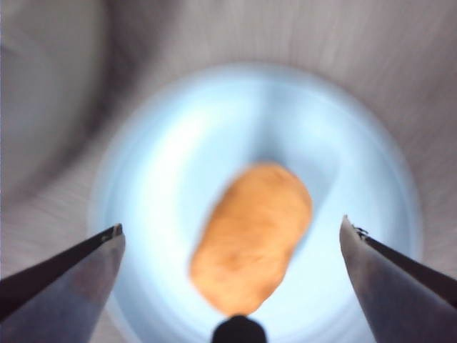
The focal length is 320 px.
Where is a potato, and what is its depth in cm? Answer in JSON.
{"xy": [260, 218], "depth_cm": 16.6}
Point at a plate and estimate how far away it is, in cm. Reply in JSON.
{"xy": [224, 119], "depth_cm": 21.5}
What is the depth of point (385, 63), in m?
0.21
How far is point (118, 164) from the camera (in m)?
0.21
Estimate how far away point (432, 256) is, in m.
0.21
